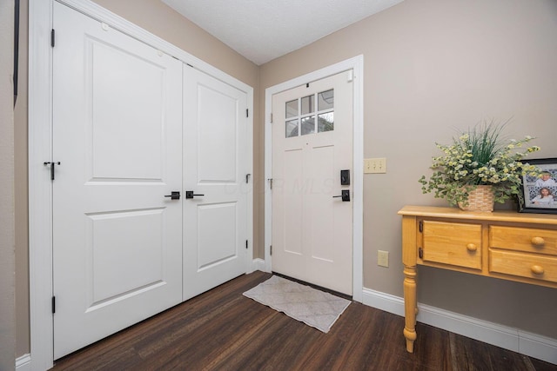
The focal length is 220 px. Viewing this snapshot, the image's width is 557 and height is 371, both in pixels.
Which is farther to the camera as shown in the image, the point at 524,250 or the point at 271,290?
the point at 271,290

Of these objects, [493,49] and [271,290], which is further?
[271,290]

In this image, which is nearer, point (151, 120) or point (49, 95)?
point (49, 95)

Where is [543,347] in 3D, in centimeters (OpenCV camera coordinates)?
(149, 91, 121)

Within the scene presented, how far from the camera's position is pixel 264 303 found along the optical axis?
5.92ft

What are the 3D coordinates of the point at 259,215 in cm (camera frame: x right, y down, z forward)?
(-22, 35, 252)

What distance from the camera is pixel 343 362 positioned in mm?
1217

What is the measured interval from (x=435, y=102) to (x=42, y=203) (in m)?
2.52

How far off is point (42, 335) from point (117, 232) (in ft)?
1.98

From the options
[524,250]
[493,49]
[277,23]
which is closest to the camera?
[524,250]

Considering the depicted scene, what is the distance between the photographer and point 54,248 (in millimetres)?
1202

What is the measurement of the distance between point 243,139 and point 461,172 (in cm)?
186

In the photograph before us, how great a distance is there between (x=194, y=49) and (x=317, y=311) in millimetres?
2431

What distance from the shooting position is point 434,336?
4.66 feet

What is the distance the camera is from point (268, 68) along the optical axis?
8.11ft

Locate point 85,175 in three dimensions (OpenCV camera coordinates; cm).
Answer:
(-118, -6, 131)

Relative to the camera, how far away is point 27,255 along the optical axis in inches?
44.2

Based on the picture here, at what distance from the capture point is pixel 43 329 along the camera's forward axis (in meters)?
1.16

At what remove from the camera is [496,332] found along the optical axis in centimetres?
133

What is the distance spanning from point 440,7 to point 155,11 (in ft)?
6.82

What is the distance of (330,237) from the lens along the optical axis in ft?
6.59

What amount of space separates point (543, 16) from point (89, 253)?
304cm

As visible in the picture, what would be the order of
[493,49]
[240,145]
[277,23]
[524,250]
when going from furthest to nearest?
[240,145], [277,23], [493,49], [524,250]
